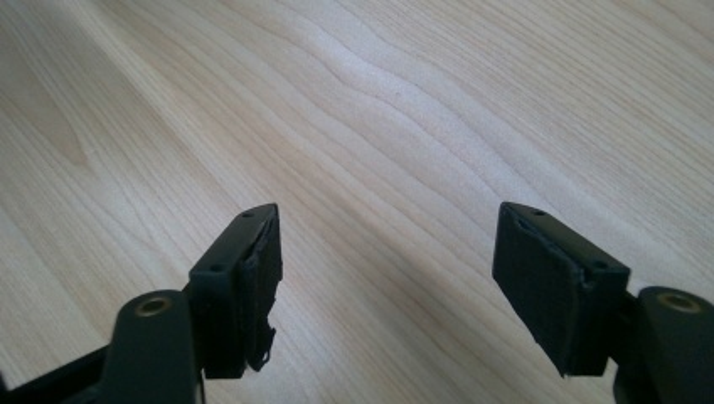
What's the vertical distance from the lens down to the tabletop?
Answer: 5.7 inches
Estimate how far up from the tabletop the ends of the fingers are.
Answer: 1.3 inches
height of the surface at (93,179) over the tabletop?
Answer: 0.0 inches
